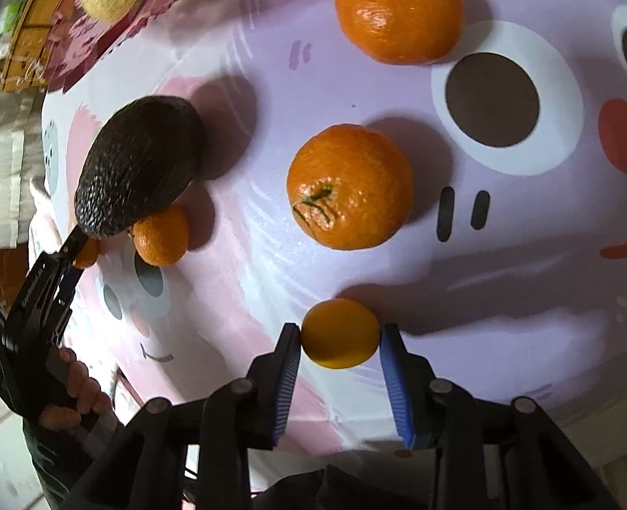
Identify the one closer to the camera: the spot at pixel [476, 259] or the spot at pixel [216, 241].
I'd say the spot at pixel [476, 259].
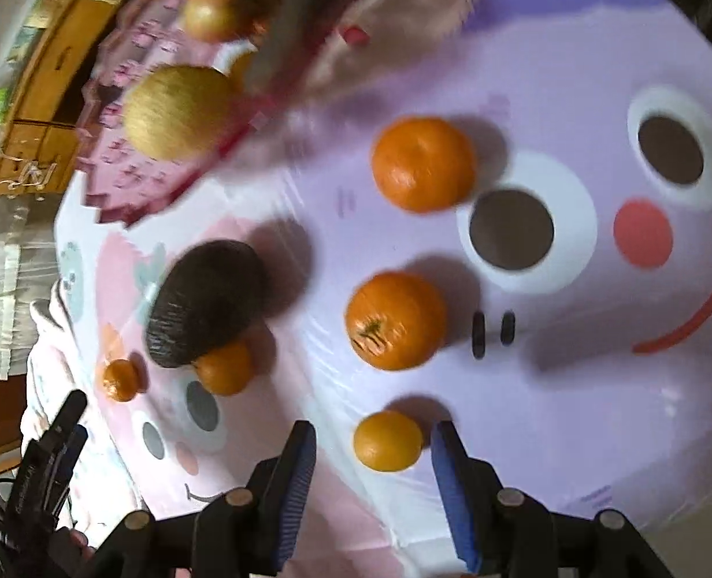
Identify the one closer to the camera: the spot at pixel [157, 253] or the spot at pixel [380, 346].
I'd say the spot at pixel [380, 346].
